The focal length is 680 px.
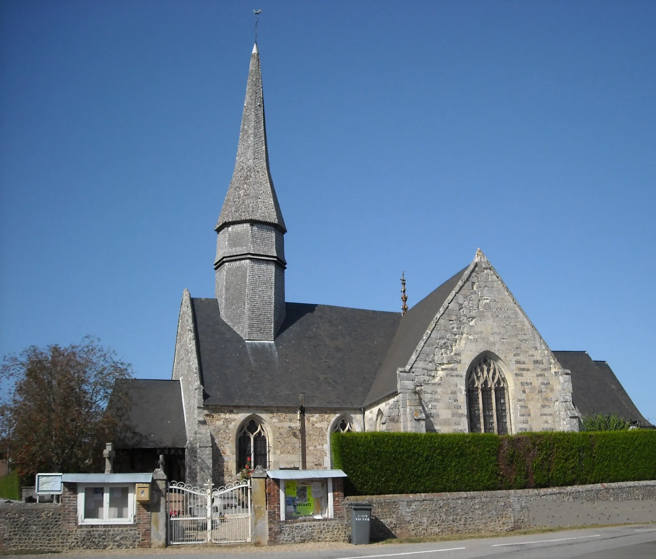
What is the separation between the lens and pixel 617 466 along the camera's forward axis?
19.8m

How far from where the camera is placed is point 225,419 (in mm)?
21734

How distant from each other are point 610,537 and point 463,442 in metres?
4.18

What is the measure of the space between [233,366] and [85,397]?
4.92m

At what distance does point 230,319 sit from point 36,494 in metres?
10.5

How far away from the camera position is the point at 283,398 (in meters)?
22.6

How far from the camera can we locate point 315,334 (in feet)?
86.0

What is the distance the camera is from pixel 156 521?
1448 cm

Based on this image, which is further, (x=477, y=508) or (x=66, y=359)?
(x=66, y=359)

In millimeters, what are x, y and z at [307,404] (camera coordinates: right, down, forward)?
(-706, 4196, 22812)

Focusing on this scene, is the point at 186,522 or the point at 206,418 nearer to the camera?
the point at 186,522

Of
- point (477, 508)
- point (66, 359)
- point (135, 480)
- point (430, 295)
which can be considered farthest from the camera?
point (430, 295)

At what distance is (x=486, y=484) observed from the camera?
711 inches

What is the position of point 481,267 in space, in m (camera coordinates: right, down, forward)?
(5.12, -0.40, 22.59)

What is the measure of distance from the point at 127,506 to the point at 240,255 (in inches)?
491

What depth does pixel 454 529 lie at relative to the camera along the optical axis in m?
16.7

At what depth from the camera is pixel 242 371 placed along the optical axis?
2323 centimetres

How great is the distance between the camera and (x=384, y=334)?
88.8ft

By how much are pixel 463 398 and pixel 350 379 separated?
4.74 meters

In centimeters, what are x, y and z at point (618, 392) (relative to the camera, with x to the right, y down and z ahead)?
(1228, 479, 2864)

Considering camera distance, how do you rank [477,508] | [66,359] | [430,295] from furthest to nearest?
[430,295] → [66,359] → [477,508]

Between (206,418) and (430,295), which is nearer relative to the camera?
(206,418)

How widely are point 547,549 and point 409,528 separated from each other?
3478mm
